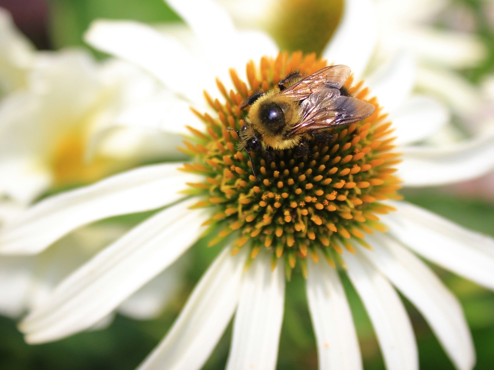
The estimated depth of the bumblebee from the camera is 11.6 cm.
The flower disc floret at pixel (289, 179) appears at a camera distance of 11.7 cm.
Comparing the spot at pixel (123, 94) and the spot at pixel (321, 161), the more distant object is the spot at pixel (123, 94).
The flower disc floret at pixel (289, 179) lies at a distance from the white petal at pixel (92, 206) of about 2.7 cm.
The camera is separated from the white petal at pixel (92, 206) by 11.5 cm.
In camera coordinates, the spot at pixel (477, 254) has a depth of 12.1 cm.
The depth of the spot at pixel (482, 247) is 12.2 cm.
